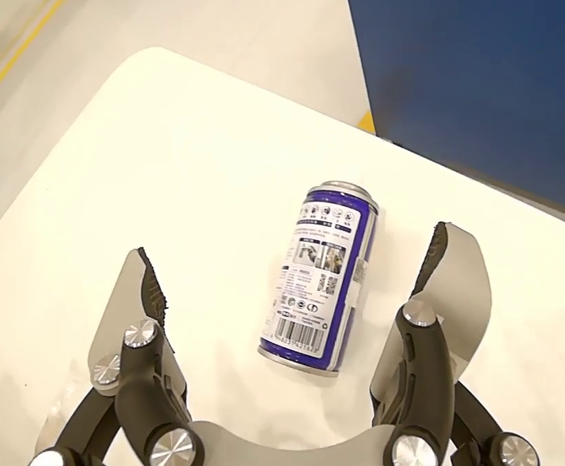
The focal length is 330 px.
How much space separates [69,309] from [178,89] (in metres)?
0.219

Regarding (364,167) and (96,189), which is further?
(96,189)

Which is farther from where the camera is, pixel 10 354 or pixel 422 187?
pixel 10 354

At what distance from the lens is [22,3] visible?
2.022 metres

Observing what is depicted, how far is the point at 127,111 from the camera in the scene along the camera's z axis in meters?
0.344

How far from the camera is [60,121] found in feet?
5.366

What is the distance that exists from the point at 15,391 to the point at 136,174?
207mm

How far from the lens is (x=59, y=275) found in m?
0.305

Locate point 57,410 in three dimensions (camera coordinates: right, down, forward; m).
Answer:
(-0.173, 0.136, 0.257)

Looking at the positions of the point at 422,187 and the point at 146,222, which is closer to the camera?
the point at 422,187

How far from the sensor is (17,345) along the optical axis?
0.297 m

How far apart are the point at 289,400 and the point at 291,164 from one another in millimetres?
159

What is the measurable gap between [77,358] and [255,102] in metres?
0.249

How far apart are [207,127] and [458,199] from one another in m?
0.214

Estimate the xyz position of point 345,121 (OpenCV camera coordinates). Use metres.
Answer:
(0.176, -0.334, 0.993)

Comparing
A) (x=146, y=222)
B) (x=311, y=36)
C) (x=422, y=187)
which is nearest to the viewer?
(x=422, y=187)

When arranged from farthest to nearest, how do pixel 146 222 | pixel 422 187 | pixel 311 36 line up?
pixel 311 36 → pixel 146 222 → pixel 422 187

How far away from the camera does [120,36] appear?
1671mm

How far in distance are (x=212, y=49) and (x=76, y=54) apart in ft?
3.020

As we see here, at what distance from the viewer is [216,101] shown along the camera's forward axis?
0.301m

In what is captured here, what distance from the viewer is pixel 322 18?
3.877ft

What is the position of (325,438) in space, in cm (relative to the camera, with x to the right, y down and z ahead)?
(2.2, 11.4, 17.9)

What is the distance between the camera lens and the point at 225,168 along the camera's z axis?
271 mm
